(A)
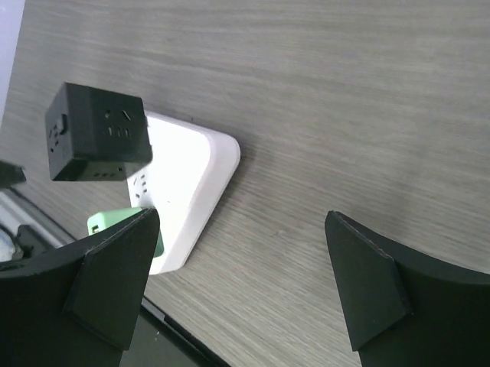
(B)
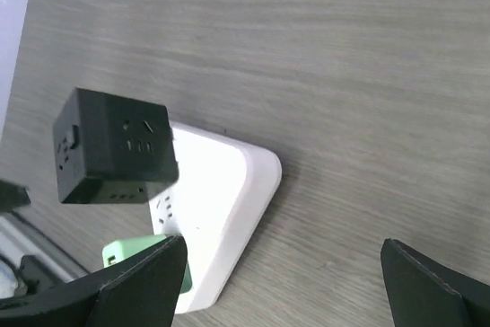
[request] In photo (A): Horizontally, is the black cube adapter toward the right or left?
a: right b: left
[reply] b: left
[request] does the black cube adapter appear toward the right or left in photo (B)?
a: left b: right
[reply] a: left
